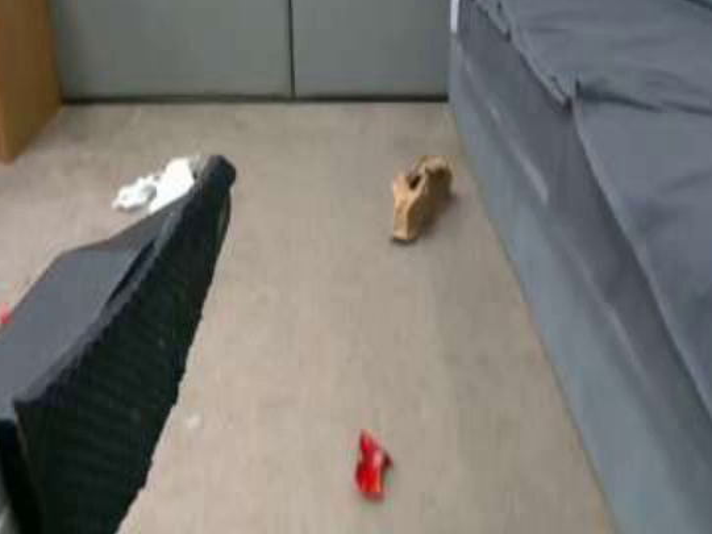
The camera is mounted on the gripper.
What's the camera depth reading for the red scrap at (371,464)? Tell me briefly.
0.71 meters, roughly.
The point at (632,117) or the point at (415,37): which one is nearer the camera? Answer in a sentence.
The closer one is the point at (632,117).
The point at (241,243) is less than 0.7 meters from camera, true? Answer yes or no.
No.
I want to know how far the point at (76,36) is from the camera. Tell me briefly.
Maybe 1.59 meters.
The point at (657,86) is how far from the camera? Answer in a sentence.
I'd estimate 0.66 meters.
What distance separates the point at (434,530) from the camera? Answer in a sentence.
The camera is 0.65 meters from the point at (434,530).
